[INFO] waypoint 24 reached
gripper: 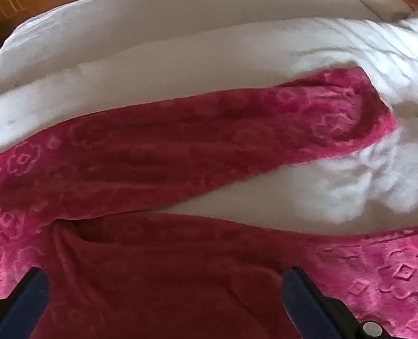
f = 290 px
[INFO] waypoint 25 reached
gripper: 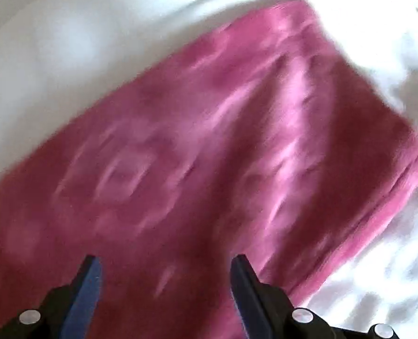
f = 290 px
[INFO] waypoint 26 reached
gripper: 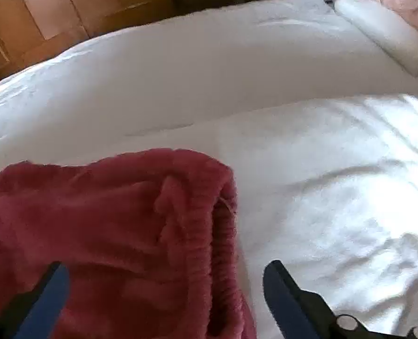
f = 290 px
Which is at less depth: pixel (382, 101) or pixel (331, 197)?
Pixel (331, 197)

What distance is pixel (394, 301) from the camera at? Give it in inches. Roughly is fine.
About 9 inches

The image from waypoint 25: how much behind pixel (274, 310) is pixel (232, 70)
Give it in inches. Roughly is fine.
About 5 inches

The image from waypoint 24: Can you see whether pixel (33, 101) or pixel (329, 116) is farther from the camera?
Pixel (33, 101)

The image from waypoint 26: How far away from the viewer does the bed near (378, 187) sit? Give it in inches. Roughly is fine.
About 14 inches

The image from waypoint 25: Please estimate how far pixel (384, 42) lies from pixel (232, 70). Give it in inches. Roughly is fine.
About 7 inches

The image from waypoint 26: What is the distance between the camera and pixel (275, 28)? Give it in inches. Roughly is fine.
About 30 inches

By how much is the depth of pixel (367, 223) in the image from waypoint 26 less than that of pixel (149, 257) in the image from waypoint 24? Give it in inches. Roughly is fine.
2 inches

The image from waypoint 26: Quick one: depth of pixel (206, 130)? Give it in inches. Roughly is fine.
About 18 inches

